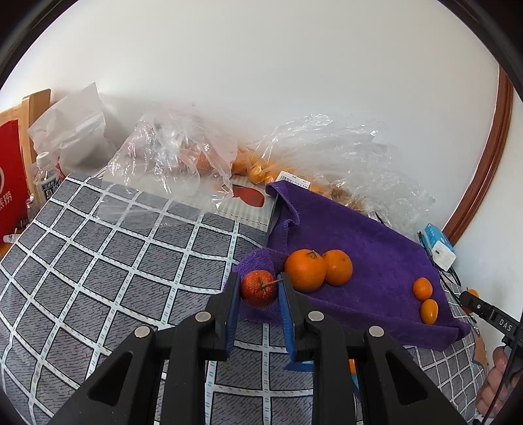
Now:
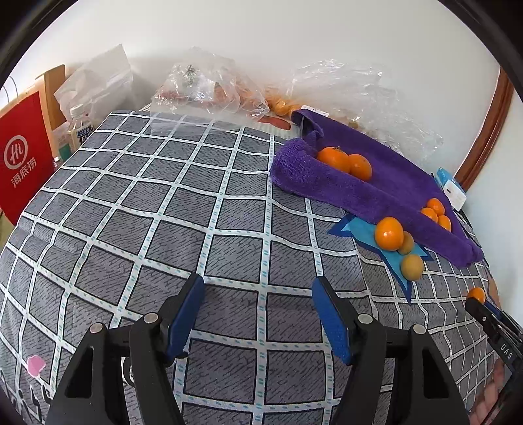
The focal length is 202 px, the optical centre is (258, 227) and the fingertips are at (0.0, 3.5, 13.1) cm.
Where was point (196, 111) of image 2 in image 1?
[153, 187]
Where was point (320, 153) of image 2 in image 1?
[289, 259]
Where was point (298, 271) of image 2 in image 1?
[244, 421]
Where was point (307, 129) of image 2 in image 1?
[281, 208]
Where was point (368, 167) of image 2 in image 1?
[349, 267]
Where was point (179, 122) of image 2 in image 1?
[131, 203]
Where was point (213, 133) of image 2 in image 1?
[165, 224]
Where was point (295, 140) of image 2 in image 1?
[259, 247]
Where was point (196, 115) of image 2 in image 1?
[151, 193]
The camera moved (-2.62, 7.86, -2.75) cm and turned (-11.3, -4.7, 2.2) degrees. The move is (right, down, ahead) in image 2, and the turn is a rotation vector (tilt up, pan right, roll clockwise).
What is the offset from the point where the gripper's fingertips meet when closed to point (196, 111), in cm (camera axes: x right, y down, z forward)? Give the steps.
In image 1: (153, 187)
Lens distortion: too large to triangulate
Depth ≈ 24.6 cm
Right of the camera ≈ -8.9 cm
Down from the camera ≈ -16.6 cm
From the fingertips = (right, down, depth) - fingertips = (-8.9, -16.6, 24.6) - (0.0, 3.5, 13.1) = (-8.9, -20.1, 11.5) cm
Between the fingers? no
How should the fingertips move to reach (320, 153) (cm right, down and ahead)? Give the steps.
In image 1: (289, 259)
Lens distortion: too large to triangulate
Depth ≈ 21.5 cm
Right of the camera ≈ 7.2 cm
Down from the camera ≈ -8.6 cm
From the fingertips = (right, down, depth) - fingertips = (7.2, -8.6, 21.5) - (0.0, 3.5, 13.1) = (7.2, -12.1, 8.4) cm
Between the fingers? no
